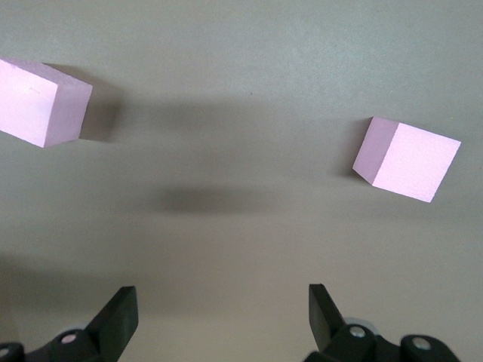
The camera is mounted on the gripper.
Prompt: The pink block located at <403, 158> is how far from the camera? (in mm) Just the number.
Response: 254

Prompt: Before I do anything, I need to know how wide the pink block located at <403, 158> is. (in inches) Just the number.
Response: 3.1

